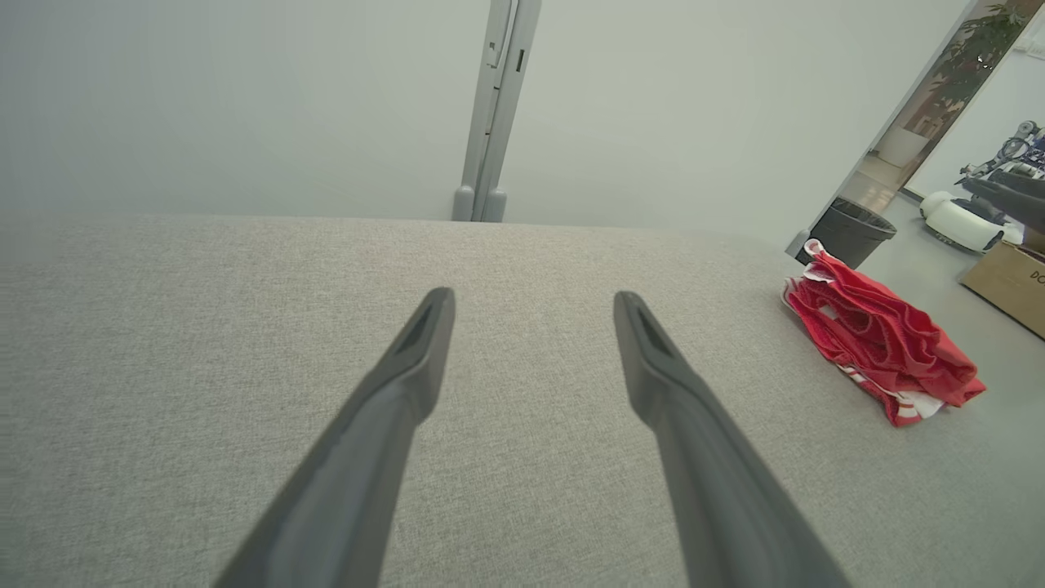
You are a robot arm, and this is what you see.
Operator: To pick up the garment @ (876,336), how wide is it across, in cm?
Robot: roughly 9 cm
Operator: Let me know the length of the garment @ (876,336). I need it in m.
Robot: Somewhere around 0.19 m.
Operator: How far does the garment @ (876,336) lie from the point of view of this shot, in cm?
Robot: Looks like 38 cm.
